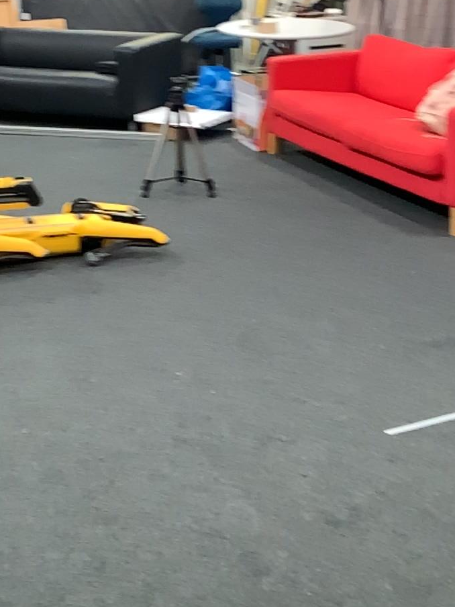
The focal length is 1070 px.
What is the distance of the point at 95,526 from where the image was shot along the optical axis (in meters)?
2.94

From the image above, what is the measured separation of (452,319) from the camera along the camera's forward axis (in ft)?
14.3

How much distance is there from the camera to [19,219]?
4900mm

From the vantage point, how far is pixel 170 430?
3458 mm

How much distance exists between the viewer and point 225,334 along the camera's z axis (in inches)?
165

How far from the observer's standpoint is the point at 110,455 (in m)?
3.30

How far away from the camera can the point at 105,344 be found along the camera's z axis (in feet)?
13.4

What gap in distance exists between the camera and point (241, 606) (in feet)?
8.67

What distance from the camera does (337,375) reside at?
386 cm
